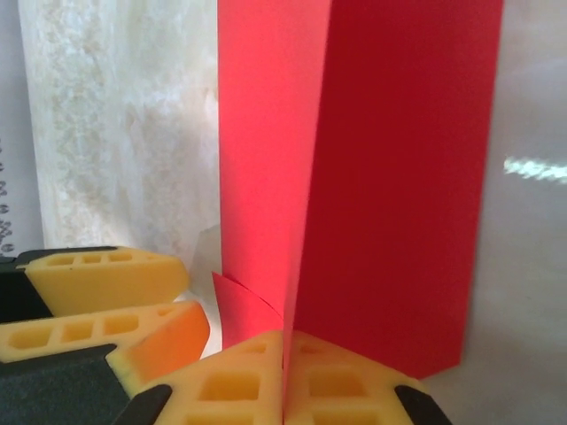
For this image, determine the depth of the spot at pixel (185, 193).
158mm

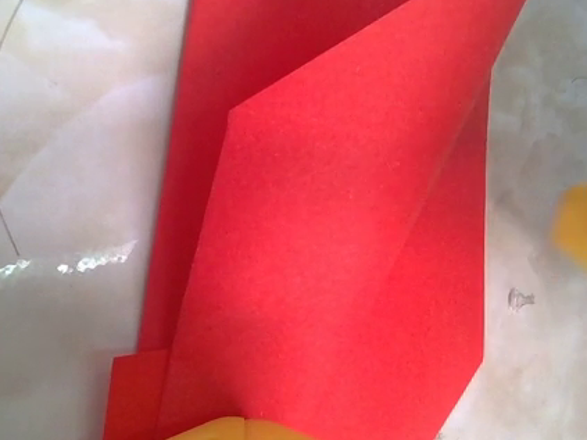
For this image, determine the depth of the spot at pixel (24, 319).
74mm

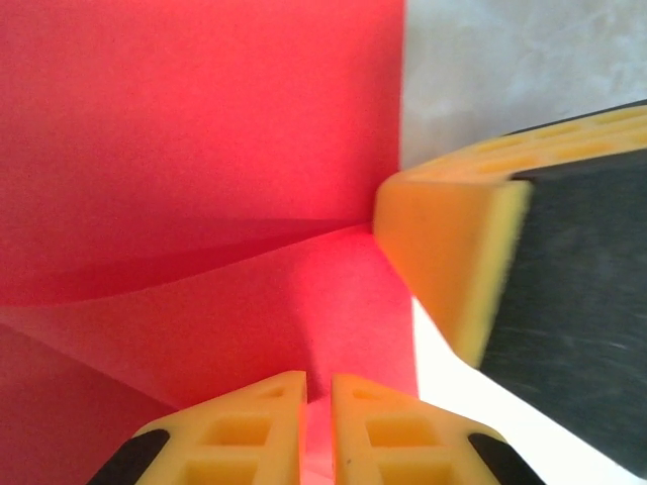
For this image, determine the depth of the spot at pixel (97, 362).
73mm

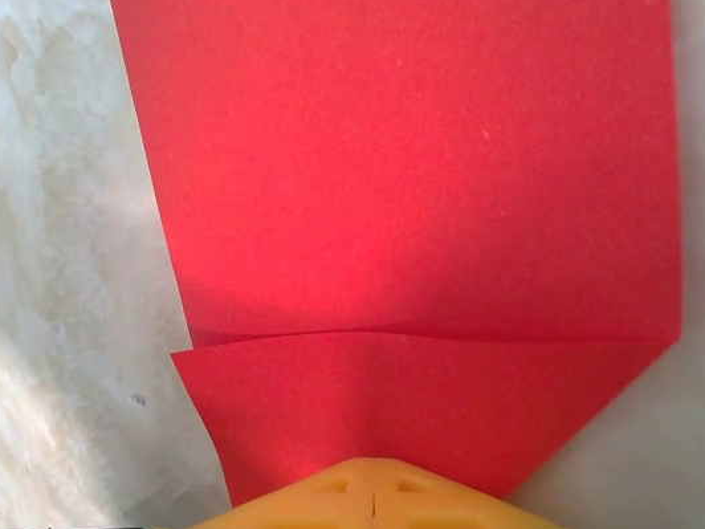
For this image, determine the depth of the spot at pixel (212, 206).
109mm

